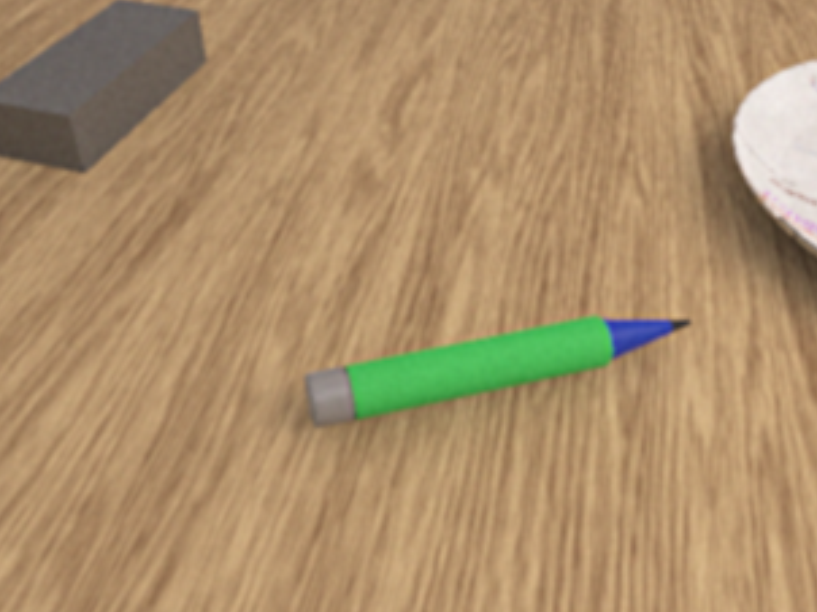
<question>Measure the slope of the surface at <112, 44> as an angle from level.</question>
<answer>0°</answer>
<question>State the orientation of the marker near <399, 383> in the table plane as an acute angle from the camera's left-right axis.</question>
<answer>16°</answer>
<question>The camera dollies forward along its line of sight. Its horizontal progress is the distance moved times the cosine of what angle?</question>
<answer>42°</answer>
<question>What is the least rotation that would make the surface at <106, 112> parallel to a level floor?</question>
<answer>90°</answer>
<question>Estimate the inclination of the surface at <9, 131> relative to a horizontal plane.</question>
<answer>90°</answer>
